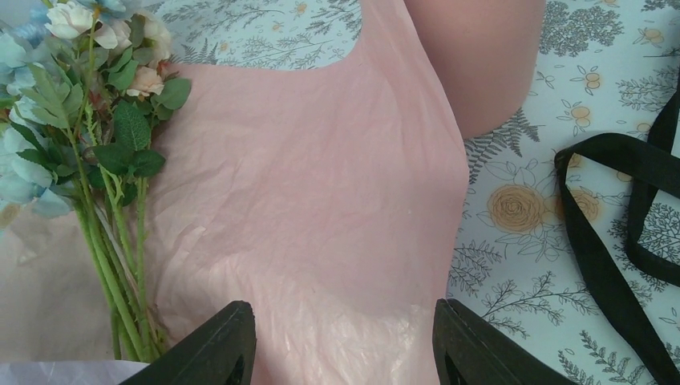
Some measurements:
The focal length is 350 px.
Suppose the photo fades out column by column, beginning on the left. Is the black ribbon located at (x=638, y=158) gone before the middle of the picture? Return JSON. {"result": "no"}
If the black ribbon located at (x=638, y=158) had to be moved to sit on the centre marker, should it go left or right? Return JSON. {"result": "left"}
